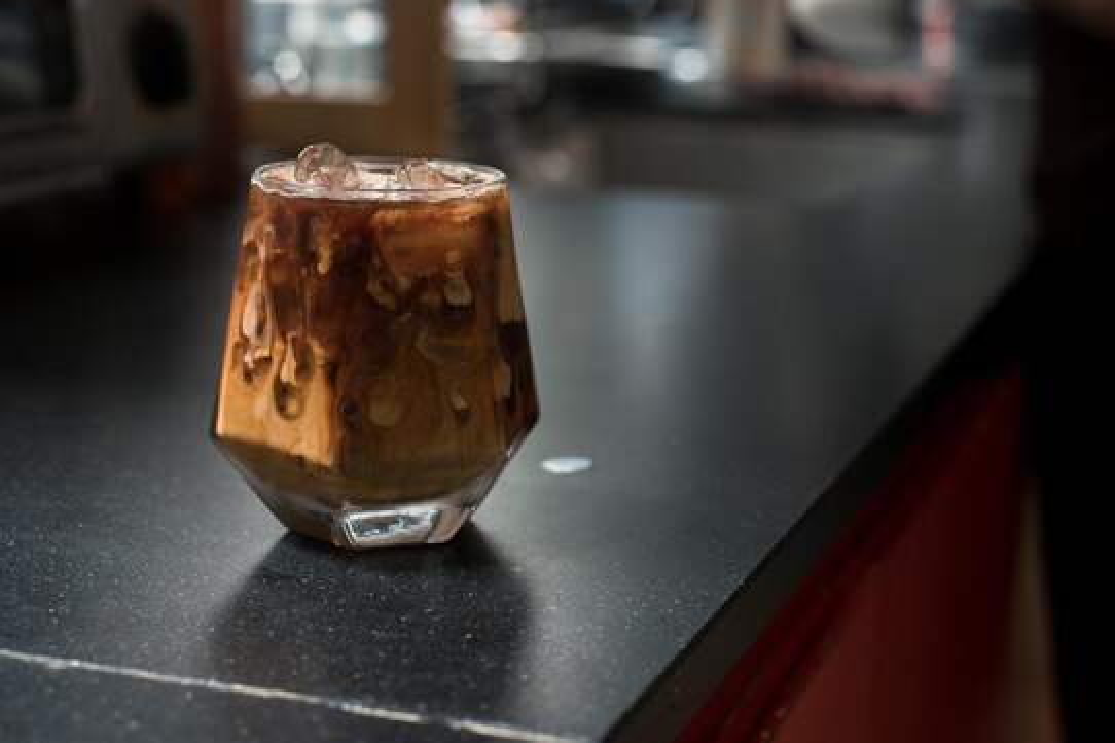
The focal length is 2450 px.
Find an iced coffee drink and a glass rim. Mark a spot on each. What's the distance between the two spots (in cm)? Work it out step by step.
Iced coffee drink: pixel (373, 346), depth ≈ 64.6 cm
Glass rim: pixel (385, 169), depth ≈ 70.6 cm
Gap across the image ≈ 5.0 cm
Depth gap = 70.6 - 64.6 = 6.0 cm
Straight-line distance = √(gap across the image² + depth gap²) = √(5.0² + 6.0²) = 7.8 cm
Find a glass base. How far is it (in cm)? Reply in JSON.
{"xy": [377, 521], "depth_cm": 66.3}
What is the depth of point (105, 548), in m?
0.663
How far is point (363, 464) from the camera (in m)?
0.647
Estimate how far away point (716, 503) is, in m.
0.719
